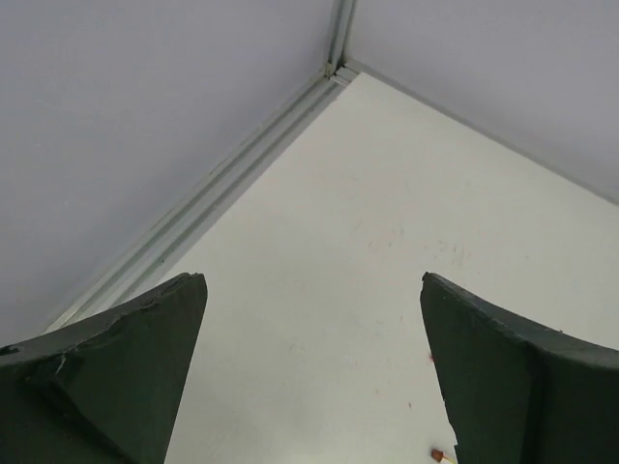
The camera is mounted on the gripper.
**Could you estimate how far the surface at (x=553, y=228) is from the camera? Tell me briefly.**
Maybe 521 mm.

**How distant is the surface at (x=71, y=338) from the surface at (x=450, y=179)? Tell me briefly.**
Close to 534 mm.

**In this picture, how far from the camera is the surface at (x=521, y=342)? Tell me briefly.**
Depth: 80 mm.

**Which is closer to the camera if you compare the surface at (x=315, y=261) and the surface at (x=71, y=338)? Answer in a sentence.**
It looks like the surface at (x=71, y=338) is nearer.

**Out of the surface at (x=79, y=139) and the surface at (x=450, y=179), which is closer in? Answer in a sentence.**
That's the surface at (x=79, y=139).

